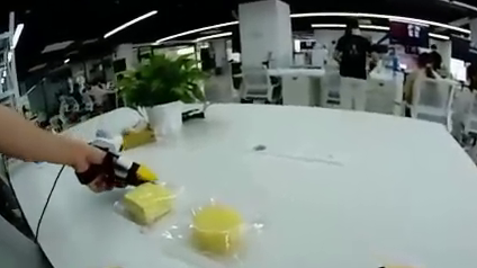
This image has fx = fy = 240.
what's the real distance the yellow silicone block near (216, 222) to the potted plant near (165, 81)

Around 672 millimetres.

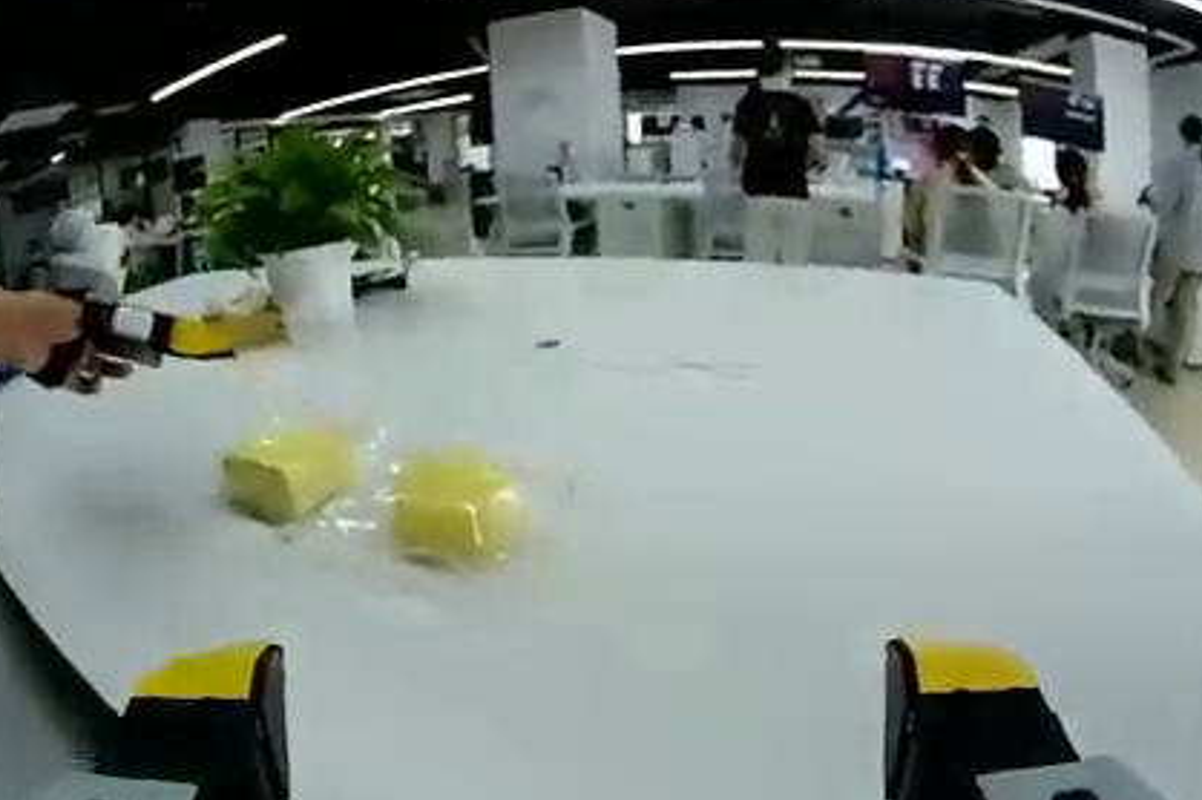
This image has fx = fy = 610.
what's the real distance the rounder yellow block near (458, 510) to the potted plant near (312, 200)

Around 686 millimetres.

